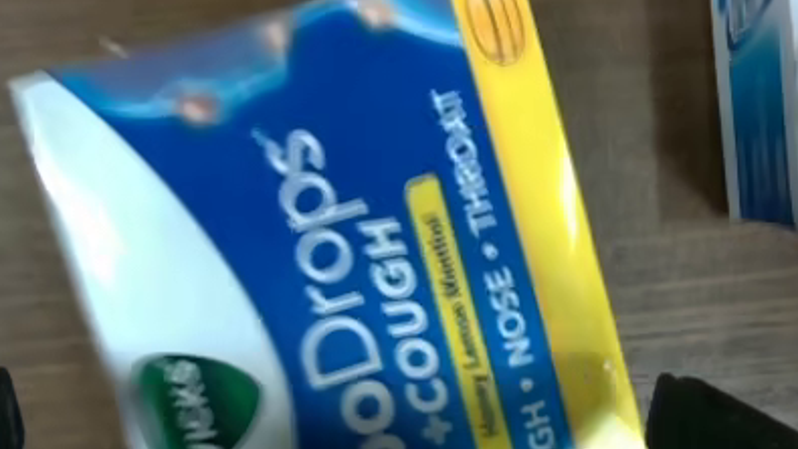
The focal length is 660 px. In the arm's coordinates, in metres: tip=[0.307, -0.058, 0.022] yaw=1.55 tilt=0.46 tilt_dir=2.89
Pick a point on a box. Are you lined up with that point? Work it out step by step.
Box: pixel (306, 166)
Spot straight below the gripper: (348, 397)
Gap right in the picture ≈ -0.007 m
Gap up in the picture ≈ 0.034 m
Picture right, in the arm's axes = (cos(yaw), sin(yaw)) = (cos(1.55), sin(1.55)) = (0.021, 1.000)
Picture up, in the arm's axes = (-sin(yaw), cos(yaw)) = (-1.000, 0.021)
Move = gap right × picture right + gap up × picture up = -0.007 × (0.021, 1.000) + 0.034 × (-1.000, 0.021) = (-0.034, -0.006) m
New position = tip + move = (0.307, -0.058) + (-0.034, -0.006) = (0.273, -0.064) m
Distance to move = √((-0.034)² + (-0.006)²) = 0.035 m
Lined up (within 0.02 m)? 0.035 ≥ 0.02, so no
